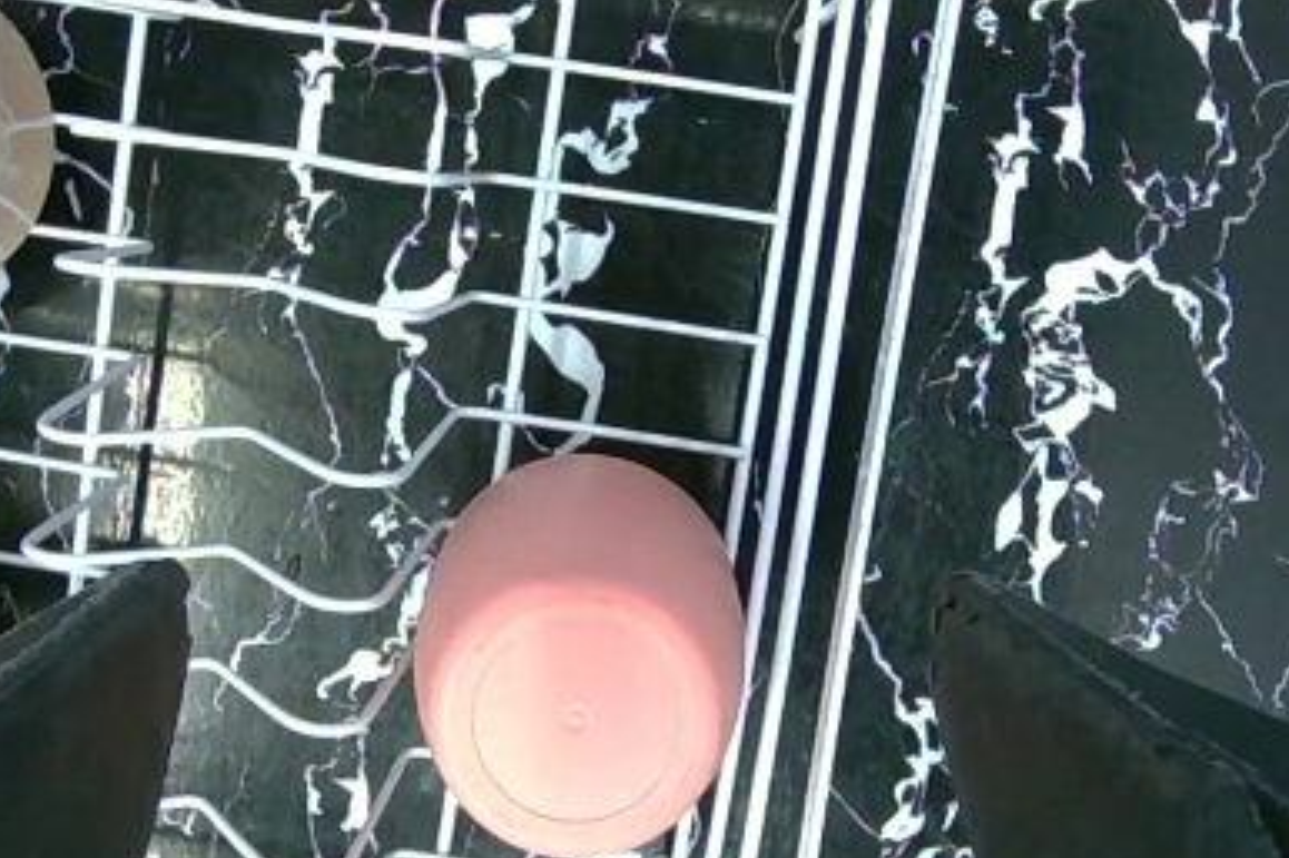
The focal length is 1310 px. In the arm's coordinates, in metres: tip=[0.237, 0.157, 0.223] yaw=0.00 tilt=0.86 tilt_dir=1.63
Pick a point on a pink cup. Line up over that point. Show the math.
Pink cup: at (586, 612)
Where the gripper would land: (593, 533)
Gap right in the picture ≈ -0.001 m
Gap up in the picture ≈ -0.013 m
Picture right, in the arm's axes = (cos(yaw), sin(yaw)) = (cos(0.00), sin(0.00)) = (1.000, 0.000)
Picture up, in the arm's axes = (-sin(yaw), cos(yaw)) = (0.000, 1.000)
Move = gap right · picture right + gap up · picture up = -0.001 · (1.000, 0.000) + (-0.013) · (0.000, 1.000) = (-0.001, -0.013) m
Target = tip + move = (0.237, 0.157) + (-0.001, -0.013) = (0.236, 0.144) m
Distance to move = √((-0.001)² + (-0.013)²) = 0.013 m
Lined up before the move (within 0.02 m)? 0.013 < 0.02, so yes
